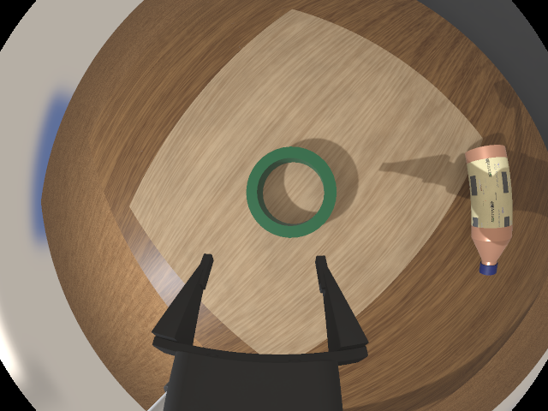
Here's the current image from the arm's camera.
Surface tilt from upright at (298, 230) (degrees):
89
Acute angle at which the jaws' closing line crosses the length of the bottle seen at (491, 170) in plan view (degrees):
85
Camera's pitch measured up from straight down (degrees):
13
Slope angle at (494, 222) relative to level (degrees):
44
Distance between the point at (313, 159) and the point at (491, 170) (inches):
9.0
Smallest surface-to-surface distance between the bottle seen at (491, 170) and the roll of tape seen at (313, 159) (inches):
7.5
